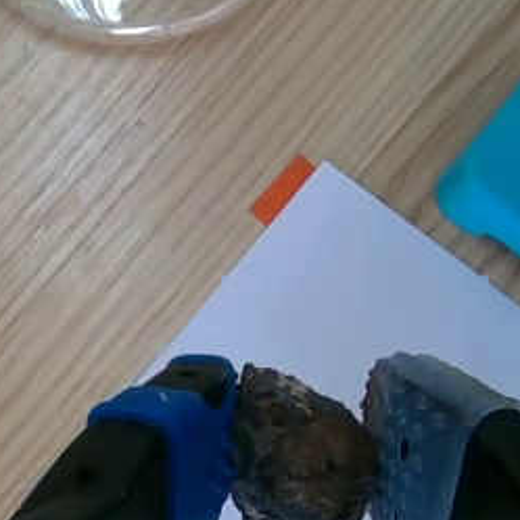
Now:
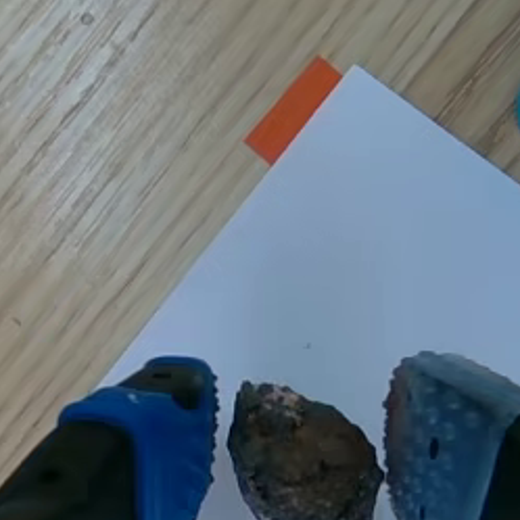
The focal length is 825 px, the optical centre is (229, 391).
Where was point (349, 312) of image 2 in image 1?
[319, 328]
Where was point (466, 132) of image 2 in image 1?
[401, 207]
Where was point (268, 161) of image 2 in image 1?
[265, 223]
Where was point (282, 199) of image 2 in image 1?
[274, 250]
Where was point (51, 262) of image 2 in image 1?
[111, 289]
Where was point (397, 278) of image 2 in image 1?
[353, 306]
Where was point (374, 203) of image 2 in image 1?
[338, 254]
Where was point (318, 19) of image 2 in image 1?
[301, 129]
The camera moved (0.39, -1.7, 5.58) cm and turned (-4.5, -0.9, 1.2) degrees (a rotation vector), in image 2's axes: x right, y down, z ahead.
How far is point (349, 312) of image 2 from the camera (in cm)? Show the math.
Same point in image 1: (319, 328)
Lens distortion: small
Corrected for the turn = (319, 328) rotated by (4.5, 0.9, -1.2) degrees = (331, 260)
Disparity in y = 260 - 312 = -52 px
Pixels from centre = 260 - 391 = -131 px
Depth = (focal length × move down - pixels from centre × move ahead) / disparity = (825 × (-1.7) - (-131) × 5.58) / (-52) = (-1402.5 - (-730.98)) / (-52) = -671.52 / (-52) = 12.9 cm
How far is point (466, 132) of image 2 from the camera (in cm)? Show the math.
Same point in image 1: (401, 207)
Lens distortion: small
Corrected for the turn = (401, 207) rotated by (4.5, 0.9, -1.2) degrees = (414, 133)
Disparity in x = 414 - 466 = -52 px
Pixels from centre = 414 - 229 = 185 px
Depth = (focal length × move right - pixels from centre × move ahead) / disparity = (825 × 0.39 - 185 × 5.58) / (-52) = (321.75 - 1032.3) / (-52) = -710.55 / (-52) = 13.7 cm
